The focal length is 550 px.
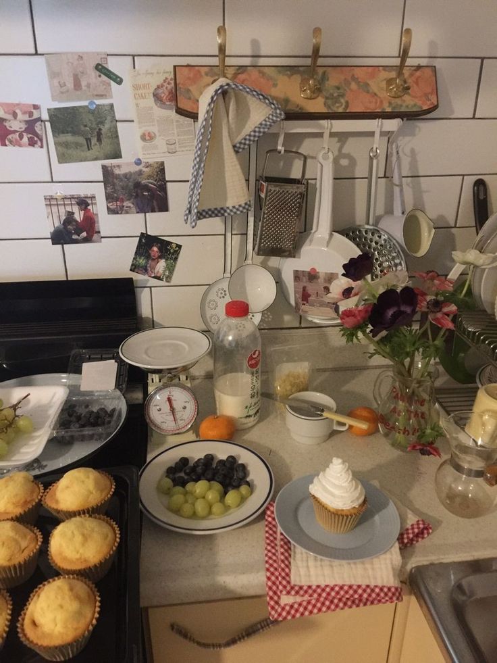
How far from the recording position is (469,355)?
128 cm

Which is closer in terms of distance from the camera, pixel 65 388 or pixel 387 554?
pixel 387 554

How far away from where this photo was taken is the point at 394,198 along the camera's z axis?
117 cm

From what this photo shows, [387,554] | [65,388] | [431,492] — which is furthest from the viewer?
[65,388]

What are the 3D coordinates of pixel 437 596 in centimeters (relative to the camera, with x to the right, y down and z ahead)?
(27, 38, 79)

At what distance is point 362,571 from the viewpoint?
782 mm

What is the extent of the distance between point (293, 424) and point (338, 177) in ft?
1.74

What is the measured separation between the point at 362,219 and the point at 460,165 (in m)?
0.24

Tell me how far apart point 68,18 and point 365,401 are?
953mm

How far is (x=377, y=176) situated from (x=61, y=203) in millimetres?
662

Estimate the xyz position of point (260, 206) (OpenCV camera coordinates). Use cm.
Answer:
(2, -26, 114)

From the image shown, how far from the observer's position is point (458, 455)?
2.94 feet

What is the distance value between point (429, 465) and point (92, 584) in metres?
0.62

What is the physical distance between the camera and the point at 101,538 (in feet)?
2.41

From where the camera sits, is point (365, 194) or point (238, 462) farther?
point (365, 194)

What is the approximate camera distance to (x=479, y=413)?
0.90 m

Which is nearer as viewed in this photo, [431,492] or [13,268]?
[431,492]

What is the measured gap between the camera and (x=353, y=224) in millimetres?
1210

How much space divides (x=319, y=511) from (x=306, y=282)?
0.52 m

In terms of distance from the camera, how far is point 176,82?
1.03 meters

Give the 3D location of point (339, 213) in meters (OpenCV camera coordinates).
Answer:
(0.20, -0.26, 1.20)

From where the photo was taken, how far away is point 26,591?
72cm

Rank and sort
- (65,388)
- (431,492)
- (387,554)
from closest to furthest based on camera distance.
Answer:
(387,554) → (431,492) → (65,388)
